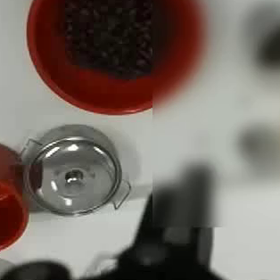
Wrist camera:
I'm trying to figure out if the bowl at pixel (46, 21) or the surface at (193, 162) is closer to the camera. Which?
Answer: The bowl at pixel (46, 21)
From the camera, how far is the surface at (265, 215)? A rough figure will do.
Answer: 32 inches
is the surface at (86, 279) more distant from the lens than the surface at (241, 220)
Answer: No
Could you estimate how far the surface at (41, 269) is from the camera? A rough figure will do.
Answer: 4 inches
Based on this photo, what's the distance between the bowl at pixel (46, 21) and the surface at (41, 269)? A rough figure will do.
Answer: 22 inches
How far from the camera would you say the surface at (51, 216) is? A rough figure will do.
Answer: 31 inches
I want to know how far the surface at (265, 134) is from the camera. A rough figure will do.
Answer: 30 inches
